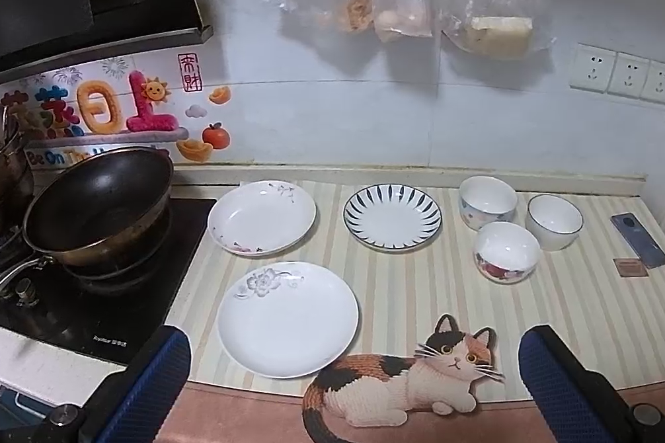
Prompt: To find the pan at pixel <90, 219> in a copy of this photo flipped top-to-bottom, should you look on the right or left?
Response: left

Prompt: Which direction, right or left, would a camera pan that heads toward the pan at pixel <90, 219>?
Response: left

